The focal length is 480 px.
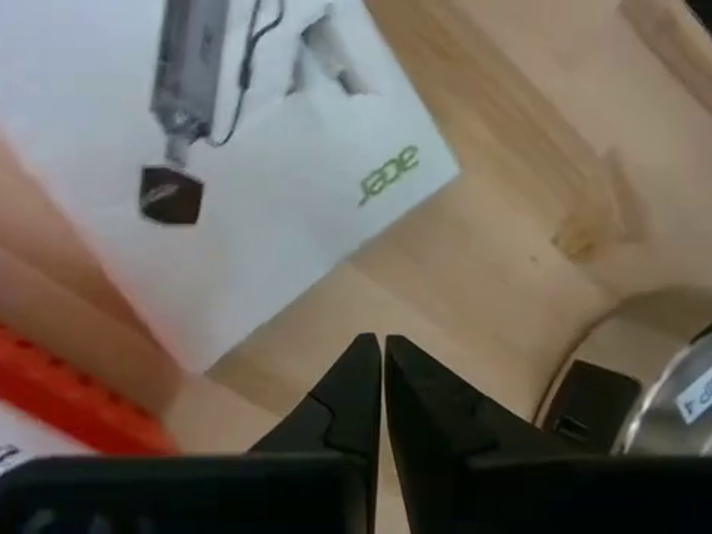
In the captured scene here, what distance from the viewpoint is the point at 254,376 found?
13.8 centimetres

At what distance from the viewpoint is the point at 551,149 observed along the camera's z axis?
173 millimetres

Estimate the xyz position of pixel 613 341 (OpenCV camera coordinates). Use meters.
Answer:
(0.088, 0.026, 0.166)

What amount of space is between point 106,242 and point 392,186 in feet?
0.26

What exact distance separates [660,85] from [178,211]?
0.19 metres

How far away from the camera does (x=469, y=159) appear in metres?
0.16

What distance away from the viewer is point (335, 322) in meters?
0.15

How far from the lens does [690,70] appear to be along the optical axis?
0.19 meters

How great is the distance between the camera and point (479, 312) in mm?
163

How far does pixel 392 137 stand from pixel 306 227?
0.04 meters

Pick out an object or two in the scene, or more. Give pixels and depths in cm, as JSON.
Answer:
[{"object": "white printed box", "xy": [233, 165], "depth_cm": 12.5}]

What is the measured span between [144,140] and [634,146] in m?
0.17

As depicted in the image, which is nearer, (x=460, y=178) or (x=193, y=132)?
(x=193, y=132)

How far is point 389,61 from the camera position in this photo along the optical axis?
14.3 cm

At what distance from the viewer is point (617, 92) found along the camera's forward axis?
18.3cm

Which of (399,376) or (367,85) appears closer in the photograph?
(399,376)

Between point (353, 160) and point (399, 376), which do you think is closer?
point (399, 376)

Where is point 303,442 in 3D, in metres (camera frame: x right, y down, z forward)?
(-0.007, 0.022, 0.060)
